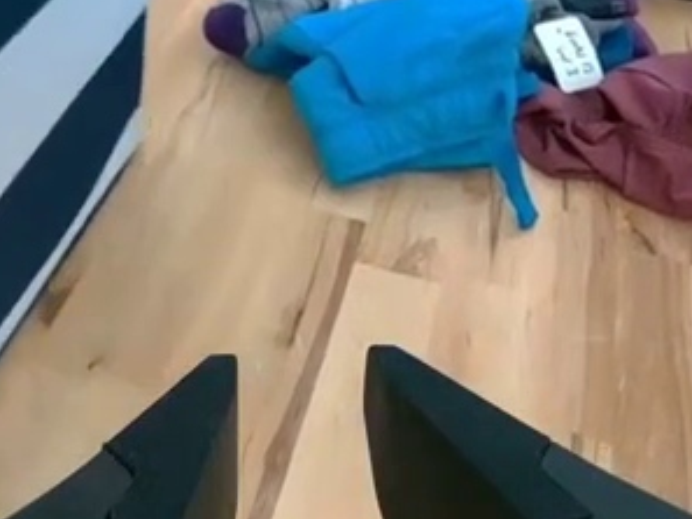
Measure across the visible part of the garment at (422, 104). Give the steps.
Physical size ≈ 12.5 cm
Edge pixels: (294, 104), (516, 104)
Size in pixels = 516 - 294 = 222 px
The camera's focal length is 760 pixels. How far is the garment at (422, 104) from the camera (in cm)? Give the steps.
Depth = focal length · physical size / size in pixels = 760 · 12.5 / 222 = 42.8 cm
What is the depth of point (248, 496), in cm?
31.7
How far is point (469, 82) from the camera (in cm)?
42.7
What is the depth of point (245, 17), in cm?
49.6
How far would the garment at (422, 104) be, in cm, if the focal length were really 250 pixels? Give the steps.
Depth = focal length · physical size / size in pixels = 250 · 12.5 / 222 = 14.1 cm
